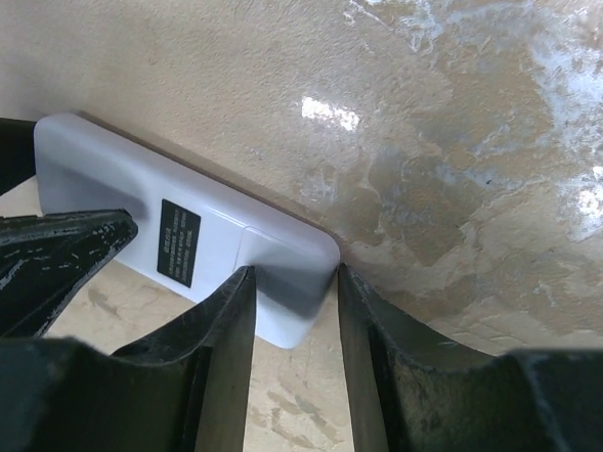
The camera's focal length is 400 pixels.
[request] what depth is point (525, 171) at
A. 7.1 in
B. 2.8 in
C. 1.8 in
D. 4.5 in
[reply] D
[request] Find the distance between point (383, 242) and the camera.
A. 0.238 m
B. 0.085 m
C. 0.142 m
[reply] C
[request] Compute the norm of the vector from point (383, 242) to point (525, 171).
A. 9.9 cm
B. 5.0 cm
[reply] B
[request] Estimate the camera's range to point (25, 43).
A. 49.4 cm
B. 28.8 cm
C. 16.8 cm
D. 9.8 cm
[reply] C
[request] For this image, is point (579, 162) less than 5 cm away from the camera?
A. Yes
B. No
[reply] B
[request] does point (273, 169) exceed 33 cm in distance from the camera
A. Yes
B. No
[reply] B
